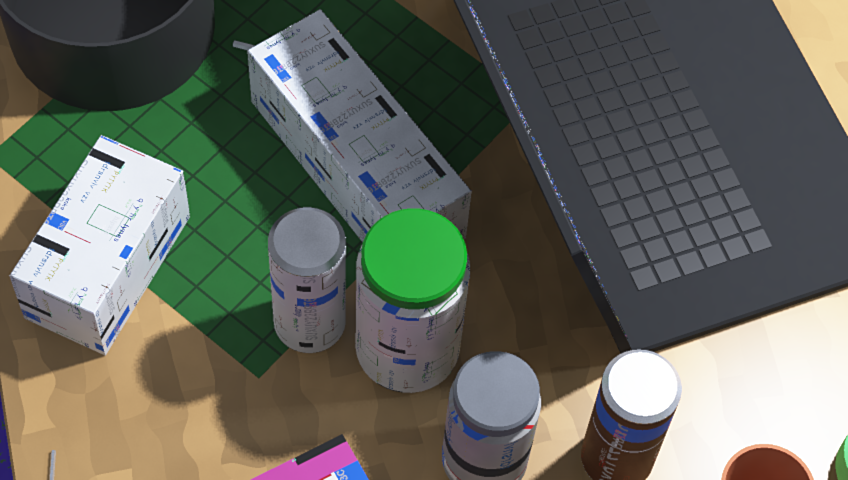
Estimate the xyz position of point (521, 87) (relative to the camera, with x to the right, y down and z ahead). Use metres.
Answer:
(0.077, -0.121, 1.491)

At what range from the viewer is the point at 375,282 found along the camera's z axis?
49.21 inches

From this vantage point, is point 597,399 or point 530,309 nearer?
point 597,399

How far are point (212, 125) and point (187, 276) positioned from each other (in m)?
0.133

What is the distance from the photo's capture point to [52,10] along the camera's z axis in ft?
4.980

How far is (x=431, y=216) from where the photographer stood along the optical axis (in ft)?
4.181

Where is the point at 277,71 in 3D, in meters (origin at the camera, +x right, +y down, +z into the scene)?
(-0.110, -0.126, 1.415)

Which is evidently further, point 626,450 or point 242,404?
point 242,404

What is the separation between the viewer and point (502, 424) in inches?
48.50

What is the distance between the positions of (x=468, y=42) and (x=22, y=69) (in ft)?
1.166

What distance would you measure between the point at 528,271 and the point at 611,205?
0.083m

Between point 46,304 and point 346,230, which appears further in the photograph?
point 346,230

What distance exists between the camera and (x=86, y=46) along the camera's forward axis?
1.395 metres

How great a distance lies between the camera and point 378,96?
1.408 meters

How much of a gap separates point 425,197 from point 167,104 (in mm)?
246

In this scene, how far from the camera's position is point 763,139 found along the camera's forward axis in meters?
1.477

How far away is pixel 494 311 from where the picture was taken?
55.58 inches

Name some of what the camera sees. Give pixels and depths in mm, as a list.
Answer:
- box (350, 128): 1394 mm
- laptop (674, 155): 1467 mm
